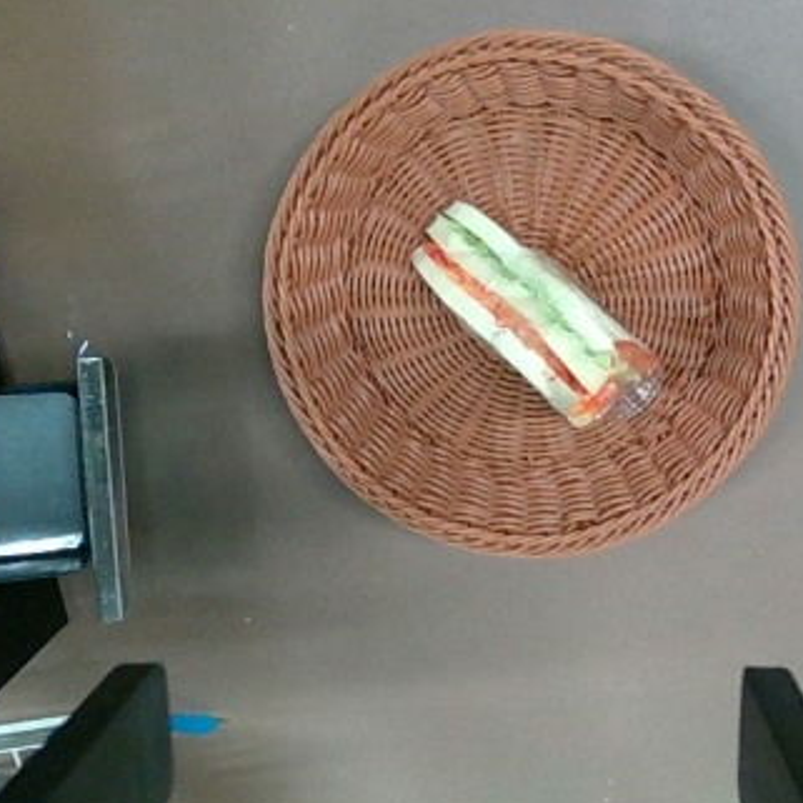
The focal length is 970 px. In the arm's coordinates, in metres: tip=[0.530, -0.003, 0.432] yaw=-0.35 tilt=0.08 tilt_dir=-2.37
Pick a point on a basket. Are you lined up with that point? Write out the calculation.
Basket: at (614, 168)
Spot straight below the gripper: (529, 317)
Error right in the picture ~ 0.045 m
Error up in the picture ~ 0.069 m
Picture right, in the arm's axes = (cos(yaw), sin(yaw)) = (cos(-0.35), sin(-0.35)) = (0.939, -0.343)
Picture up, in the arm's axes = (-sin(yaw), cos(yaw)) = (0.343, 0.939)
Move = error right * picture right + error up * picture up = 0.045 * (0.939, -0.343) + 0.069 * (0.343, 0.939) = (0.066, 0.049) m
Goal = tip + move = (0.530, -0.003) + (0.066, 0.049) = (0.596, 0.046) m
Length of the move = sqrt(0.066**2 + 0.049**2) = 0.082 m
Lined up (within 0.02 m)? 0.082 >= 0.02, so no
